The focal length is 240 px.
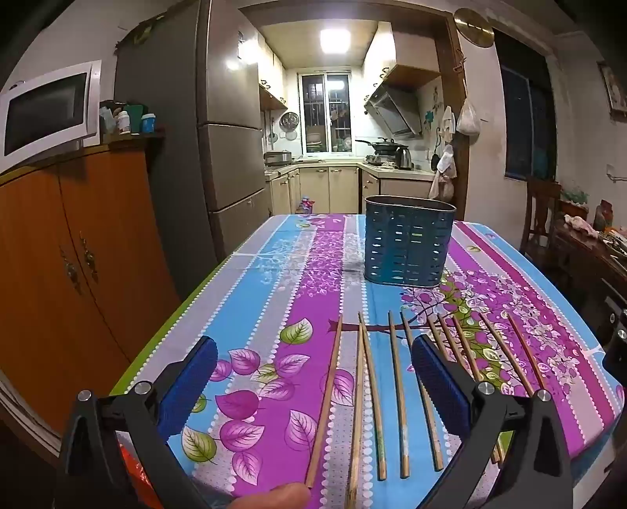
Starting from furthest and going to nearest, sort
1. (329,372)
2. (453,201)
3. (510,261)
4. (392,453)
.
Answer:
1. (453,201)
2. (510,261)
3. (329,372)
4. (392,453)

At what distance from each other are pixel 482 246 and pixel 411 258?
0.35m

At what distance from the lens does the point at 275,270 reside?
479 millimetres

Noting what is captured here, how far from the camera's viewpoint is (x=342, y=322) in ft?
1.10

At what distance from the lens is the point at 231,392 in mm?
233

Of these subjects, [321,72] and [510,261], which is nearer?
[510,261]

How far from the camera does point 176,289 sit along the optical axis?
3.479ft

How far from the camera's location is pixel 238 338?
1.022 feet

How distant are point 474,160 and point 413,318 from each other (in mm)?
1513

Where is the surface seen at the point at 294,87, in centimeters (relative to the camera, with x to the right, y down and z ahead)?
(-27.7, -267.1, 286.1)

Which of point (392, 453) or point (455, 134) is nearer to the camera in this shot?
point (392, 453)

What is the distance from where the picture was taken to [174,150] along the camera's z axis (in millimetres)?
769

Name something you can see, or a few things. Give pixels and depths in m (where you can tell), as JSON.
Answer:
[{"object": "microwave", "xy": [47, 114]}, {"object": "blue perforated utensil holder", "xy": [407, 243], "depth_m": 0.367}, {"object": "orange wooden cabinet", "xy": [58, 266]}, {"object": "flowered tablecloth", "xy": [282, 282], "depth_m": 0.437}]

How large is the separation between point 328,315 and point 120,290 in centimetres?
73.6

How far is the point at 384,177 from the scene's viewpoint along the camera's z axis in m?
1.63

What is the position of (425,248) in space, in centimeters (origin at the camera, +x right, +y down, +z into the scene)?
(18.3, -3.1, 36.2)

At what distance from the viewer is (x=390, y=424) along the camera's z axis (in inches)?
7.46

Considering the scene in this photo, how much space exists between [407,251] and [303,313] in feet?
0.64
